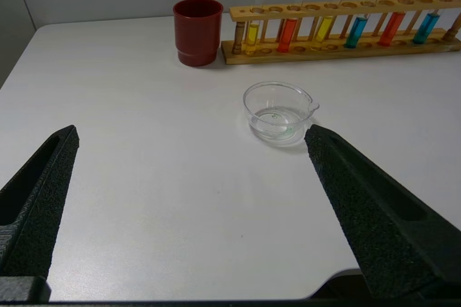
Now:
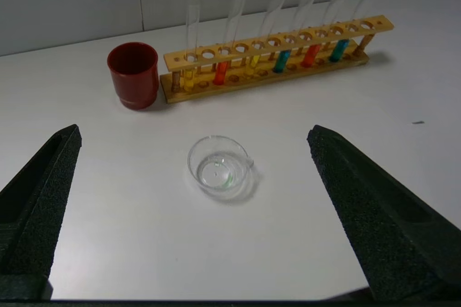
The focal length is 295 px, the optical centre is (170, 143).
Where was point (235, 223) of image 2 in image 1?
[291, 170]
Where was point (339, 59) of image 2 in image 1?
[425, 42]
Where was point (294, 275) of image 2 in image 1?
hidden
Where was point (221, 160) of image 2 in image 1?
[280, 113]
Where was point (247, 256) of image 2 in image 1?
[304, 203]
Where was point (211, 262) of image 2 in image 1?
[259, 201]
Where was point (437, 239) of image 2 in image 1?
on the gripper
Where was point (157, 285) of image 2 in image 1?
[191, 213]
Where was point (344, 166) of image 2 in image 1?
on the gripper
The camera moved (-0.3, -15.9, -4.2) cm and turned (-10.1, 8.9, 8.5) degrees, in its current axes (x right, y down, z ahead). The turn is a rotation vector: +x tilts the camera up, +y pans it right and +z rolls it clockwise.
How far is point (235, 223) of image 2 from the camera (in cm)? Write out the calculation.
Match in image 1: (291, 170)
Lens distortion: small
Corrected for the turn = (291, 170) rotated by (10.1, -8.9, -8.5) degrees = (239, 104)
Parallax in y = 104 − 223 = -119 px
Pixels from centre = 104 − 143 = -39 px
Depth = (focal length × move down − pixels from centre × move ahead) / parallax = (295 × (-15.9) − (-39) × (-4.2)) / (-119) = (-4690.5 − 163.8) / (-119) = -4854.3 / (-119) = 40.8 cm
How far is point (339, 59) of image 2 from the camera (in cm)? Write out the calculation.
Match in image 1: (425, 42)
Lens distortion: small
Corrected for the turn = (425, 42) rotated by (10.1, -8.9, -8.5) degrees = (351, -39)
Parallax in y = -39 − 59 = -98 px
Pixels from centre = -39 − 143 = -182 px
Depth = (focal length × move down − pixels from centre × move ahead) / parallax = (295 × (-15.9) − (-182) × (-4.2)) / (-98) = (-4690.5 − 764.4) / (-98) = -5454.9 / (-98) = 55.7 cm
